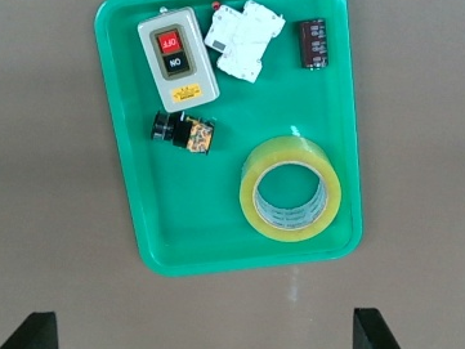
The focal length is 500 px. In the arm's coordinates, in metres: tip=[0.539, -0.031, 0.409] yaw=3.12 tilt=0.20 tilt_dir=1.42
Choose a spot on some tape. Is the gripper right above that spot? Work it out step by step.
Tape: pixel (303, 222)
Going straight down, the gripper lands at: (239, 80)
Gap right in the image ≈ 0.070 m
Gap up in the image ≈ -0.157 m
Image right, in the arm's axes = (cos(yaw), sin(yaw)) = (cos(3.12), sin(3.12)) = (-1.000, 0.022)
Image up, in the arm's axes = (-sin(yaw), cos(yaw)) = (-0.022, -1.000)
Move = gap right * image right + gap up * image up = 0.070 * (-1.000, 0.022) + (-0.157) * (-0.022, -1.000) = (-0.067, 0.159) m
Goal = tip + move = (0.539, -0.031) + (-0.067, 0.159) = (0.472, 0.128) m
Length of the move = sqrt((-0.067)^2 + 0.159^2) = 0.173 m
Lined up (within 0.02 m)? 0.173 >= 0.02, so no
